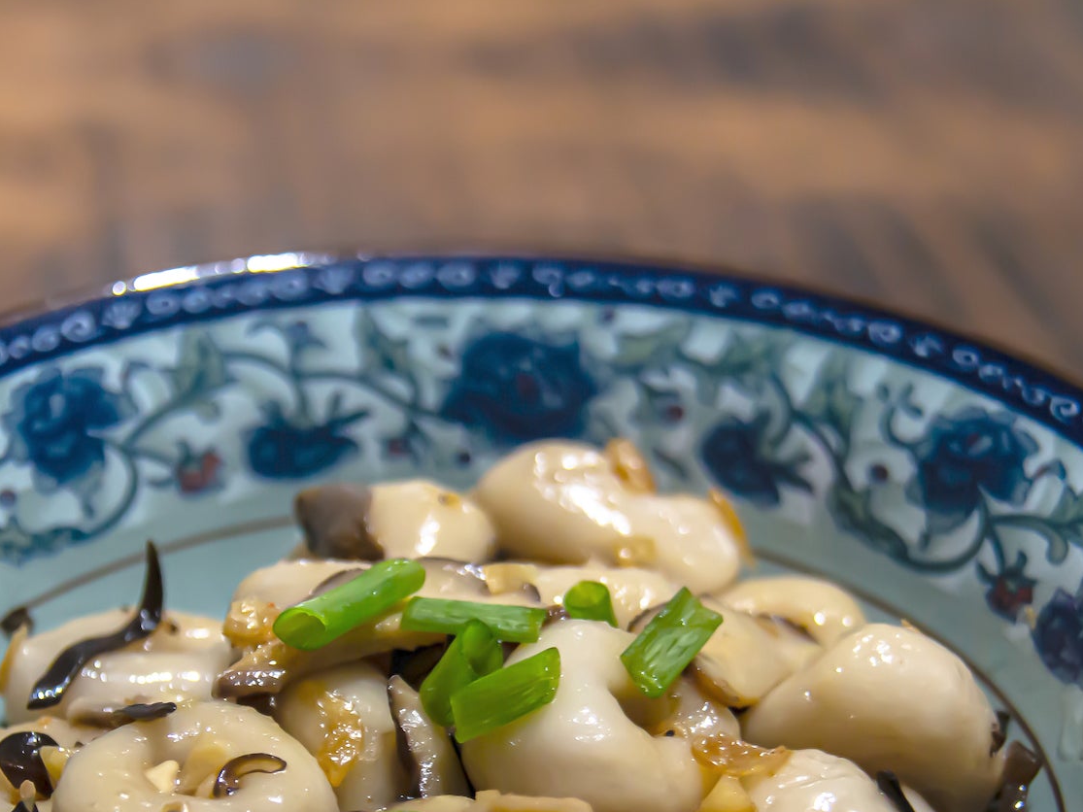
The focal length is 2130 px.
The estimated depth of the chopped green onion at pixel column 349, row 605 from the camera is 26 centimetres.
